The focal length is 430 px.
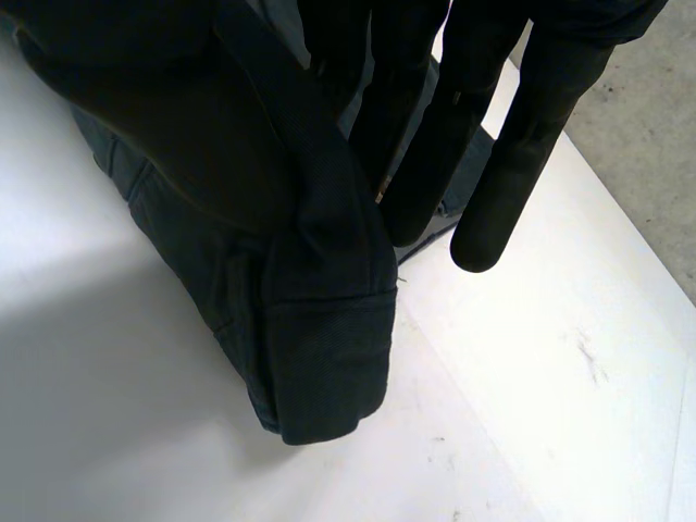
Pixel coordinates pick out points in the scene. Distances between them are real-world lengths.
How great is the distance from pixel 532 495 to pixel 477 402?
0.187 feet

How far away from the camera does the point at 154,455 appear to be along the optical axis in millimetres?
142

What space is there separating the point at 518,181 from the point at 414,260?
0.505 feet

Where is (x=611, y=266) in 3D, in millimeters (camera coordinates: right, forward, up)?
(301, 479, -11)

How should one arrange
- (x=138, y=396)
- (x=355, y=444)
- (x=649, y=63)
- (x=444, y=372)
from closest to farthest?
1. (x=138, y=396)
2. (x=355, y=444)
3. (x=444, y=372)
4. (x=649, y=63)

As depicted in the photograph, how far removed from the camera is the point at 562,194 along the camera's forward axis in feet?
1.640

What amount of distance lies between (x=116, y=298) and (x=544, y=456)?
0.825 ft

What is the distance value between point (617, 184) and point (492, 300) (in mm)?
464

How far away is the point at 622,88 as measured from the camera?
0.591 metres

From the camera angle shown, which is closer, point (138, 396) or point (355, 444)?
point (138, 396)

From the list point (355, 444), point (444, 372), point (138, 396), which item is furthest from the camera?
point (444, 372)

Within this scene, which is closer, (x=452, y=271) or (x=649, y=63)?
(x=452, y=271)

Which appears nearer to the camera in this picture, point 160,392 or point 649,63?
point 160,392

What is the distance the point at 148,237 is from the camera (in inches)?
6.64

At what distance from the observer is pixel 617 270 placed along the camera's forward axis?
0.485 meters

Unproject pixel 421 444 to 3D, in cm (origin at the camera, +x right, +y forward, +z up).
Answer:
(3.8, 20.9, -9.2)

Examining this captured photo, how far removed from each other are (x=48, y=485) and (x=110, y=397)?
2.8 cm

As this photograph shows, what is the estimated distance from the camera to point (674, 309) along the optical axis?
1.791 ft

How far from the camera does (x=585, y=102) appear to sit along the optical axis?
622 millimetres

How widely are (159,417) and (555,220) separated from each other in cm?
42.1

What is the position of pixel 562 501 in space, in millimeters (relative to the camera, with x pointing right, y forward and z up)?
(128, 248, -143)

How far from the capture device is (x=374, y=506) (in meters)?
0.180

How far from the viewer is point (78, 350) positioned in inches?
5.64
